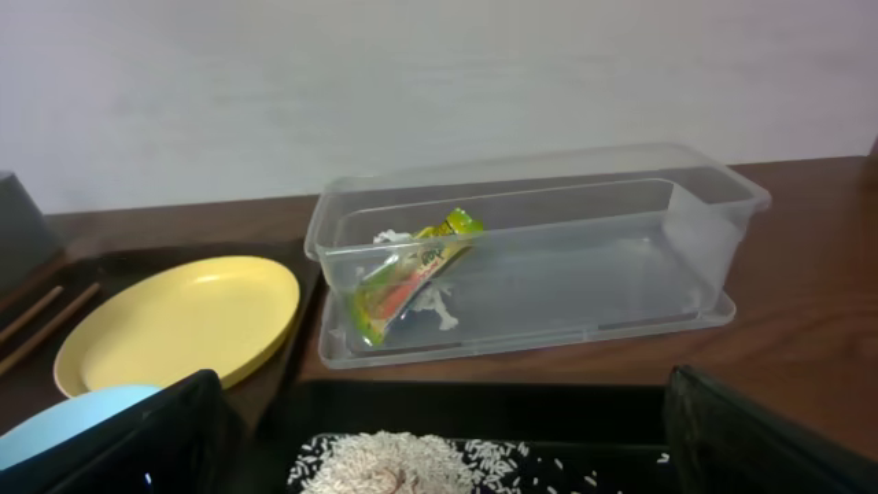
In which direction and by how much should the end effector translate sideways to align with the light blue bowl at (77,413)?
[1] right 21 cm
[2] left 21 cm
=> [2]
In this picture, the snack wrapper at (388,288) is left of the gripper or right?
[1] left
[2] right
=> [1]
Report fingertip-to-plate at (202,317) range.
[1] 63 cm
[2] 109 cm
[3] 37 cm
=> [3]
In this camera frame, is the light blue bowl at (77,413) above or below where the gripper is pointing, i.e. should it move up or down?
[1] up
[2] down
=> [2]
How far forward of the tool tip is the light blue bowl at (77,413), along the tool axis?
[1] 23 cm
[2] 45 cm
[3] 12 cm
[4] 86 cm
=> [3]
Distance from the jaw tips to the snack wrapper at (388,288) along the approach axis?
[1] 15 cm
[2] 22 cm
=> [2]
